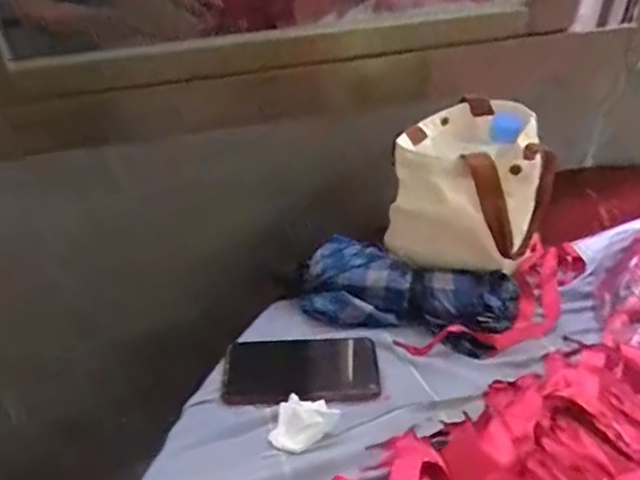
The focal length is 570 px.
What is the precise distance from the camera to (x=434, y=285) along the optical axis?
0.630m

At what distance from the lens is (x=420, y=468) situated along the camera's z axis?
1.382 ft

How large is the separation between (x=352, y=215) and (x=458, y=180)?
403mm

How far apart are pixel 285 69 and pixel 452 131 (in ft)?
0.718

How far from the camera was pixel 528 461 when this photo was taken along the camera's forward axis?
467 mm

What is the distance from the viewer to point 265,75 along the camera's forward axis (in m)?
0.683

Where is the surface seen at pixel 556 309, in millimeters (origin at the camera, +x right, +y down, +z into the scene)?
(279, 82, 673)

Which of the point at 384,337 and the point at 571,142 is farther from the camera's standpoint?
the point at 571,142

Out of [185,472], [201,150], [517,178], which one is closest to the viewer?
[185,472]

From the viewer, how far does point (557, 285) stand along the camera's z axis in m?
0.689

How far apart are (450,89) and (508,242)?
290mm

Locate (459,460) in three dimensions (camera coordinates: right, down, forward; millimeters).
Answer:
(108, 171, 441)

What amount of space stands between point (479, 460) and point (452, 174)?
28.2cm

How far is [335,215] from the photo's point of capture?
38.42 inches

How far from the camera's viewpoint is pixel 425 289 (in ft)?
2.066

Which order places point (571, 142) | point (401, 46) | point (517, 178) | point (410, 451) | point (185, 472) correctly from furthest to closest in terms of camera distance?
point (571, 142) → point (401, 46) → point (517, 178) → point (185, 472) → point (410, 451)

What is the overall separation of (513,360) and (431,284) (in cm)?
12.2

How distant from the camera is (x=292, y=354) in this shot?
628 mm

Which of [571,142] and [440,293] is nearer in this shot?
[440,293]

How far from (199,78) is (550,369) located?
487 millimetres

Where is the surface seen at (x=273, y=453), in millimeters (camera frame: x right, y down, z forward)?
(-43, 200, 535)

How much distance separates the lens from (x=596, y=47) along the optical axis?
79.0cm

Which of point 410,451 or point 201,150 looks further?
point 201,150
